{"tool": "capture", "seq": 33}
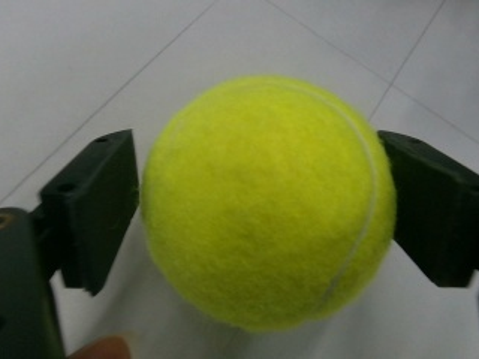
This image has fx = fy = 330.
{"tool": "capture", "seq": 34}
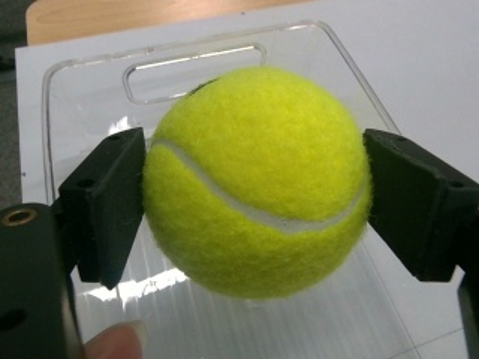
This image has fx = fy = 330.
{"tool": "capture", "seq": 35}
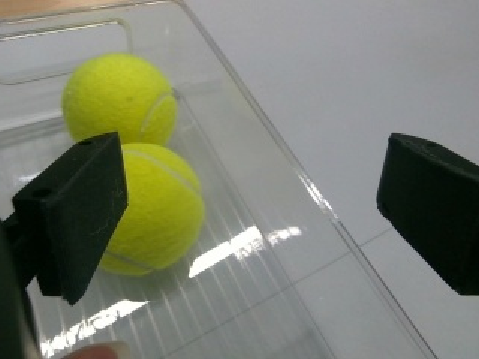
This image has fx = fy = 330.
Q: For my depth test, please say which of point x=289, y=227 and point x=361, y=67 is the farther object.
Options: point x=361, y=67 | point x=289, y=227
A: point x=361, y=67
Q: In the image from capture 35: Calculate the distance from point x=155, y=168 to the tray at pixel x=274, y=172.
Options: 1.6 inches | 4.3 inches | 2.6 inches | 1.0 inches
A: 4.3 inches
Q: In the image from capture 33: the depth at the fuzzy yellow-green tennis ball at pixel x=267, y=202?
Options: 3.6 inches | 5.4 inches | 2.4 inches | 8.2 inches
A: 2.4 inches
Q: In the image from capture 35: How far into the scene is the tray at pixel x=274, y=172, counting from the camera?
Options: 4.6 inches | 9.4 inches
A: 9.4 inches
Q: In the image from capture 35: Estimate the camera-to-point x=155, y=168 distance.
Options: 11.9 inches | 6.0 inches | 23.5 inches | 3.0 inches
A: 6.0 inches
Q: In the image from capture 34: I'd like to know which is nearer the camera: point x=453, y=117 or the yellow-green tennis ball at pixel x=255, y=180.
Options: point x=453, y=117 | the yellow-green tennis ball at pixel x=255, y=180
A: the yellow-green tennis ball at pixel x=255, y=180
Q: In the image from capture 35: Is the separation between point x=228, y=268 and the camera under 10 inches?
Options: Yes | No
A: Yes
